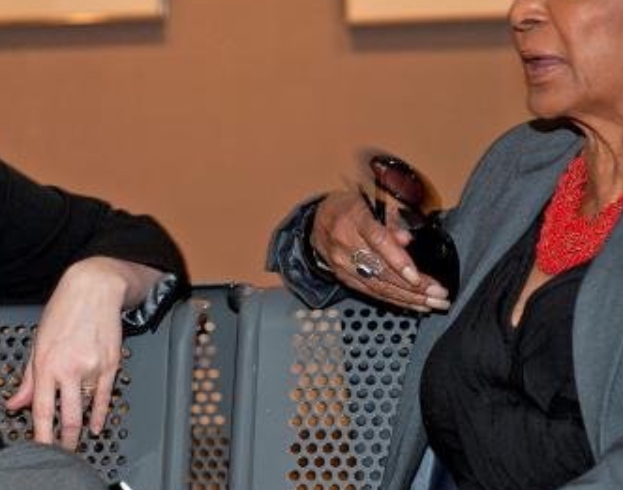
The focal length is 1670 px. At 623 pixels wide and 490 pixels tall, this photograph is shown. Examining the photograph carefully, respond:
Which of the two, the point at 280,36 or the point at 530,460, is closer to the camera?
the point at 530,460

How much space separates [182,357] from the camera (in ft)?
8.50

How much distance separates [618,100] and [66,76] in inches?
184

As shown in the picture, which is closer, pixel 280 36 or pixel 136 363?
pixel 136 363

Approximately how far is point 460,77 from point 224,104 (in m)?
0.99

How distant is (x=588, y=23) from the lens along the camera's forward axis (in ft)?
8.42

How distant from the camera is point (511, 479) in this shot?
2360 millimetres

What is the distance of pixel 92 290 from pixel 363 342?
1.47 feet

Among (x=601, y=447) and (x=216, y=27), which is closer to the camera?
(x=601, y=447)

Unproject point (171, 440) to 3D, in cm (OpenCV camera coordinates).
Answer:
(-21, 30, 254)

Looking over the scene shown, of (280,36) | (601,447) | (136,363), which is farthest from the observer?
(280,36)

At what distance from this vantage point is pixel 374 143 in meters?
6.98

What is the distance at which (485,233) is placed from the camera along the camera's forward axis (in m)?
2.66

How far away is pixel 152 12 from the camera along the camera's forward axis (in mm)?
6899

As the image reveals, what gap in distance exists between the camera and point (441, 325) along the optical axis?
2558 millimetres

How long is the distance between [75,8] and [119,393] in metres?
4.51

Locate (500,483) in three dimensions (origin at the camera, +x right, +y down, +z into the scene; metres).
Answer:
(0.27, 0.34, 2.37)

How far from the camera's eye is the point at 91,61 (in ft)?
22.9

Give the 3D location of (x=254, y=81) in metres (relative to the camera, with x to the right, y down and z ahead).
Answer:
(-0.24, -0.68, 6.95)

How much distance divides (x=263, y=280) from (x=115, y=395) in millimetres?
4466

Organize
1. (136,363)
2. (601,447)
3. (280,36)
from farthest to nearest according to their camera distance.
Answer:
(280,36) > (136,363) > (601,447)

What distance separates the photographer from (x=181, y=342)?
8.53 feet

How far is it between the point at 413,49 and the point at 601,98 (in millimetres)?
4415
